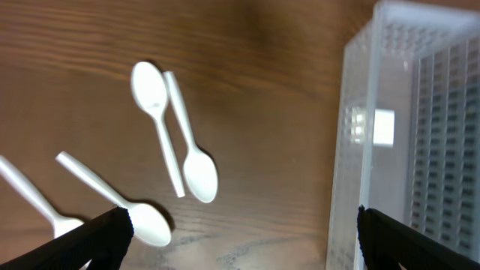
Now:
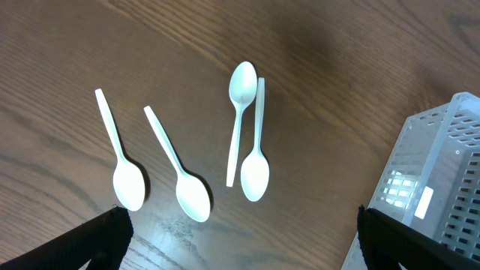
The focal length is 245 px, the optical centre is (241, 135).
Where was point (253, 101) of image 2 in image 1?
[168, 100]
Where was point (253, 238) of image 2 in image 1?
[227, 236]
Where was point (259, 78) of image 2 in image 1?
[164, 73]
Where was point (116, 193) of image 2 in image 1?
hidden
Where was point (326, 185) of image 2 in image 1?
[279, 153]
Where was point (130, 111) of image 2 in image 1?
[43, 166]
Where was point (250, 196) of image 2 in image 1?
[204, 199]
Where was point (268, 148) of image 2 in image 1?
[205, 142]
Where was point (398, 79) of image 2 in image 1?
[311, 11]
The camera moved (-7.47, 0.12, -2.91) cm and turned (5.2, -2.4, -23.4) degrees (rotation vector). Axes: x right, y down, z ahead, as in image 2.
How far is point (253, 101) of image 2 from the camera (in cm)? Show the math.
In image 1: (168, 100)
Lens distortion: small
With the camera's turn undone = (168, 100) rotated by (-5.2, 2.4, 23.4) degrees = (195, 99)
Parallax in x = 195 - 253 = -58 px
Pixels from centre = 195 - 241 = -46 px
Depth = (focal length * move right - pixels from centre * move ahead) / parallax = (245 * (-7.47) - (-46) * (-2.91)) / (-58) = (-1830.15 - 133.86) / (-58) = -1964.01 / (-58) = 33.9 cm
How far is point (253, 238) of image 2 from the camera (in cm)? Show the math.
In image 1: (227, 236)
Lens distortion: small
With the camera's turn undone = (227, 236) rotated by (-5.2, 2.4, 23.4) degrees = (192, 249)
Parallax in x = 192 - 253 = -61 px
Pixels from centre = 192 - 241 = -49 px
Depth = (focal length * move right - pixels from centre * move ahead) / parallax = (245 * (-7.47) - (-49) * (-2.91)) / (-61) = (-1830.15 - 142.59) / (-61) = -1972.74 / (-61) = 32.3 cm
